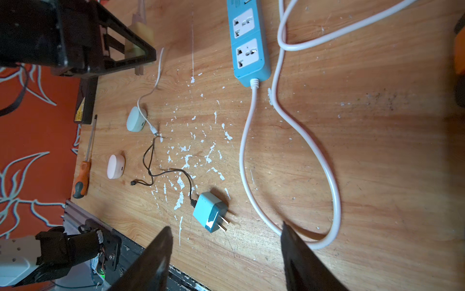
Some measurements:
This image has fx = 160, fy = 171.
Input: To center the gripper on the pale green headset case near (136, 119), go left or right?
Output: left
Input: how far till the fingertips are even with the pink headset case near (116, 166)
Use millimetres.
Output: 283 millimetres
Input: You're trying to reach the blue adapter. Move left or right?
Output: left
